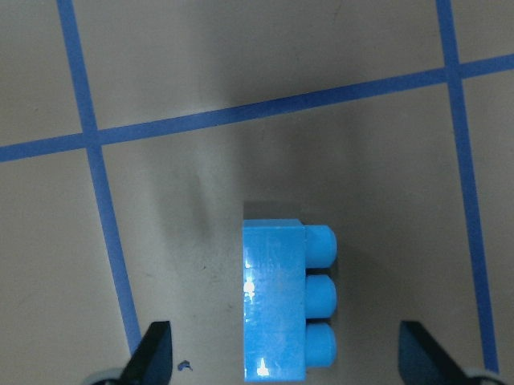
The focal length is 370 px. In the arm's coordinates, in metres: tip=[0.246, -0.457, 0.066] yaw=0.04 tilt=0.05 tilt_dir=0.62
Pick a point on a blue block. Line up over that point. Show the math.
Blue block: pixel (277, 308)
Going straight down, the gripper lands at: (279, 295)
Error right in the image ≈ -0.001 m
Error up in the image ≈ -0.008 m
Image right, in the arm's axes = (cos(yaw), sin(yaw)) = (cos(0.04), sin(0.04)) = (0.999, 0.040)
Image up, in the arm's axes = (-sin(yaw), cos(yaw)) = (-0.040, 0.999)
Move = error right × image right + error up × image up = -0.001 × (0.999, 0.040) + (-0.008) × (-0.040, 0.999) = (-0.001, -0.008) m
New position = tip + move = (0.246, -0.457) + (-0.001, -0.008) = (0.245, -0.465) m
Length of the move = √((-0.001)² + (-0.008)²) = 0.008 m
Lined up before the move (within 0.02 m)? 0.008 < 0.02, so yes
